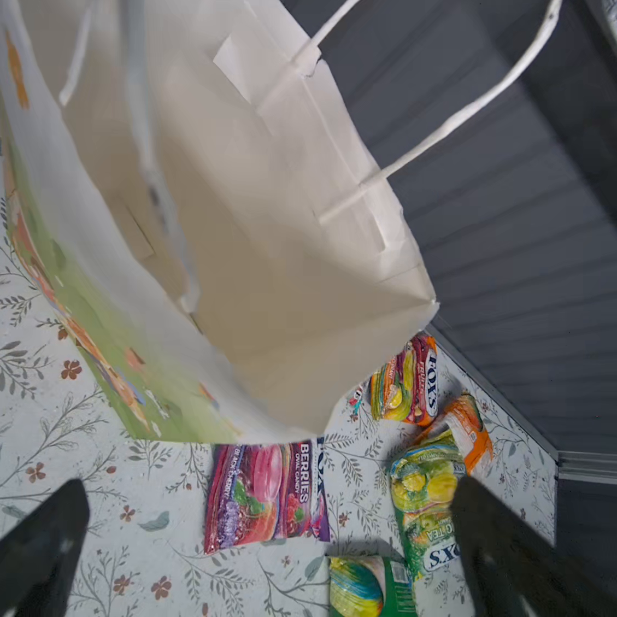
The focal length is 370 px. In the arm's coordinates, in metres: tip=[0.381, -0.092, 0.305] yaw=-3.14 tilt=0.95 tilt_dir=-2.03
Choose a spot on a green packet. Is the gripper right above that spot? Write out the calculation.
Green packet: at (372, 591)
Spot straight below the gripper: (89, 455)
Error right in the picture ≈ 0.296 m
Error up in the picture ≈ -0.135 m
Picture right, in the arm's axes = (cos(yaw), sin(yaw)) = (cos(-3.14), sin(-3.14)) = (-1.000, -0.002)
Picture up, in the arm's axes = (-sin(yaw), cos(yaw)) = (0.002, -1.000)
Move = error right · picture right + error up · picture up = 0.296 · (-1.000, -0.002) + (-0.135) · (0.002, -1.000) = (-0.296, 0.134) m
Goal = tip + move = (0.381, -0.092) + (-0.296, 0.134) = (0.085, 0.042) m
Length of the move = √((-0.296)² + 0.134²) = 0.325 m
Lined up (within 0.02 m)? 0.325 ≥ 0.02, so no
